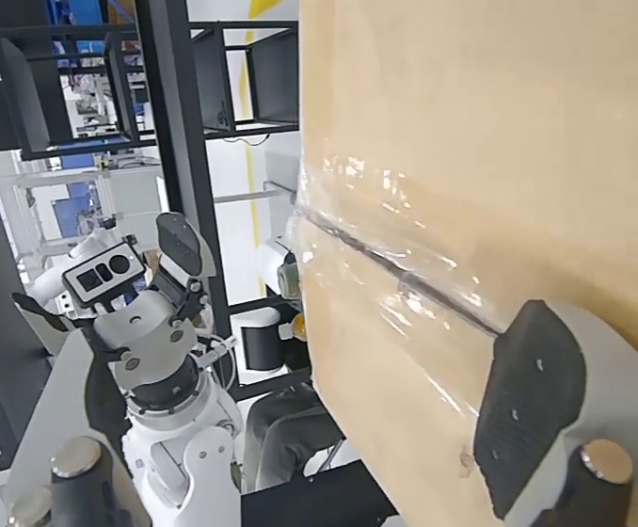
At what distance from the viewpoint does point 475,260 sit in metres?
0.133

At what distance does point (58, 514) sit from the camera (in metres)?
0.071

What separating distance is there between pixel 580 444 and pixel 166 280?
1.094 feet

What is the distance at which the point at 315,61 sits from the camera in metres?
0.189

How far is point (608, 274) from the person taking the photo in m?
0.095

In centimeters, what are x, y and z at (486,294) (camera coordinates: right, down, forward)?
(4.9, 1.1, 13.2)

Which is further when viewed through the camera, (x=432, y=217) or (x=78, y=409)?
(x=432, y=217)

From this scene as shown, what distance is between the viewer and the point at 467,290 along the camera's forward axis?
139mm

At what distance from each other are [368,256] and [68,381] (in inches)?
4.61

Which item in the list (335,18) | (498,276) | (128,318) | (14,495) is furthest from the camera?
(128,318)

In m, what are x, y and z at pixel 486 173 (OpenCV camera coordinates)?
(0.045, -0.023, 0.122)

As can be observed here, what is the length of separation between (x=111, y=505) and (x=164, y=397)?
13.32 inches

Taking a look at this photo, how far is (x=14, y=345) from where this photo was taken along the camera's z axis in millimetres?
710

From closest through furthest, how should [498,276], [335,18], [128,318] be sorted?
[498,276], [335,18], [128,318]

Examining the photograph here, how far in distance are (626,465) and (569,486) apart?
0.034ft

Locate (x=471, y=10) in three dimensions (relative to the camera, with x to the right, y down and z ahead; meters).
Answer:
(0.038, -0.063, 0.115)

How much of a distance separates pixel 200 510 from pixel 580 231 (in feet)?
1.507

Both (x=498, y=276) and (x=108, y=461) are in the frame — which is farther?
(x=498, y=276)

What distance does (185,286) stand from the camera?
0.352 metres

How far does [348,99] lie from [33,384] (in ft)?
2.607

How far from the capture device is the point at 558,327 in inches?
3.56

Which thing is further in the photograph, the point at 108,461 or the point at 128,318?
the point at 128,318

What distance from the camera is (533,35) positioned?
0.100 meters
